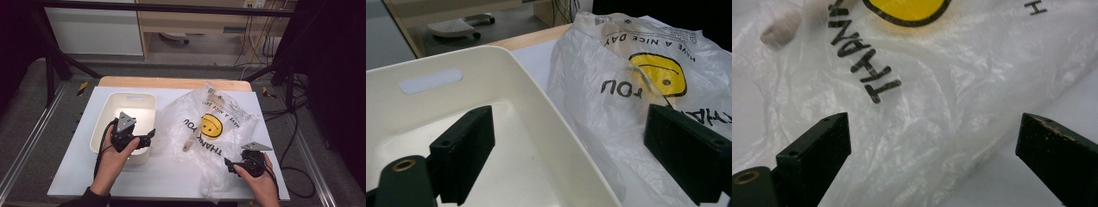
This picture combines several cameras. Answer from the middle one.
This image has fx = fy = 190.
Q: What's the distance to the spot at <484, 99> from the camera position? Measure in metres. Tell me briefly.
A: The depth is 0.287 metres.
Q: Estimate the distance that separates the bag near <625, 86> and the bin near <539, 86>. Measure in metres. Tell me briefly.
A: Around 0.191 metres, point to point.
Q: Depth reading at the bin near <539, 86>? Measure in metres. Tell me briefly.
A: About 0.185 metres.
Q: What's farther from the viewpoint: the spot at <460, 158> or the bag near <625, 86>? Tell me briefly.
A: It would be the bag near <625, 86>.
Q: Work out which of the spot at <437, 51> and the spot at <554, 152> is closer to the camera. Tell me briefly.
A: The spot at <554, 152>, I think.
Q: Depth-wise, the spot at <642, 102> or the spot at <648, 173>: which comes first? Tell me briefly.
A: Pretty sure it's the spot at <648, 173>.
Q: How far off is the spot at <391, 120> from whoever took this picture? Measure in metres. Tell me briefly.
A: About 0.239 metres from the camera.
Q: For the log: distance between the spot at <648, 173> and the spot at <460, 158>? Measure in metres. Tell me briefly.
A: Around 0.226 metres.
